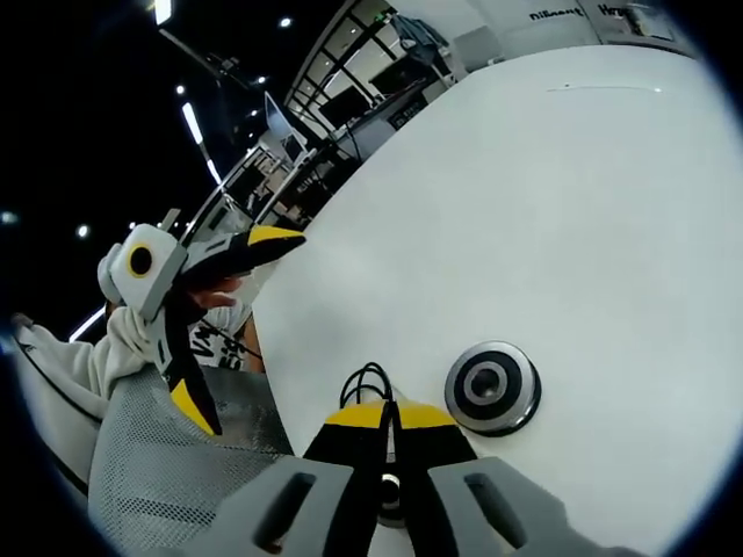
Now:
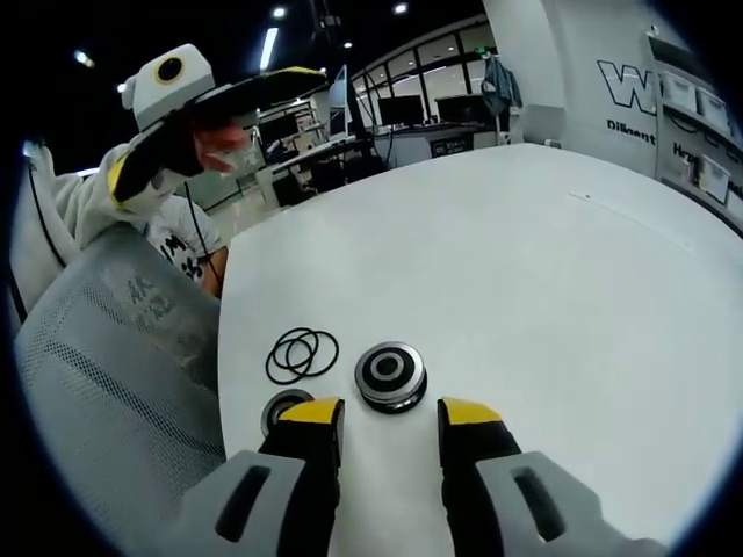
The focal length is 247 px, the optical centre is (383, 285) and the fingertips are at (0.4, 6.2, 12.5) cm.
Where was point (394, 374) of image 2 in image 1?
[498, 390]
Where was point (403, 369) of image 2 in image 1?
[507, 379]
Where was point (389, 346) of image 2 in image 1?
[474, 354]
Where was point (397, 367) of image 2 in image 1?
[499, 379]
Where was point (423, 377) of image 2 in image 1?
[534, 376]
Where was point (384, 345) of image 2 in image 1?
[467, 355]
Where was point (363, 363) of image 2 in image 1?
[453, 391]
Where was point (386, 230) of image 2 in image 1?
[393, 218]
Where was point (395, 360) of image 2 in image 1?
[492, 370]
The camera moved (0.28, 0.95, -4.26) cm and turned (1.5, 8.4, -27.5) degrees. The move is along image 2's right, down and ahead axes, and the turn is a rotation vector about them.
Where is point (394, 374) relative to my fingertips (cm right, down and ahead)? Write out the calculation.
Match in image 1: (498, 390)
Lens distortion: too large to triangulate
Estimated depth ≈ 13.3 cm
Right of the camera ≈ 0.6 cm
Down from the camera ≈ 5.0 cm
From the fingertips = (right, down, depth) − fingertips = (0.6, 5.0, 13.3) − (0.4, 6.2, 12.5) = (0.2, -1.2, 0.8) cm
Between the fingers? maybe
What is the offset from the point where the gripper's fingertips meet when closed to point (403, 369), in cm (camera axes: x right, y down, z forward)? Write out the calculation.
Match in image 1: (507, 379)
Lens distortion: too large to triangulate
Estimated depth ≈ 13.6 cm
Right of the camera ≈ 1.2 cm
Down from the camera ≈ 4.9 cm
From the fingertips = (right, down, depth) − fingertips = (1.2, 4.9, 13.6) − (0.4, 6.2, 12.5) = (0.8, -1.3, 1.1) cm
Between the fingers? maybe
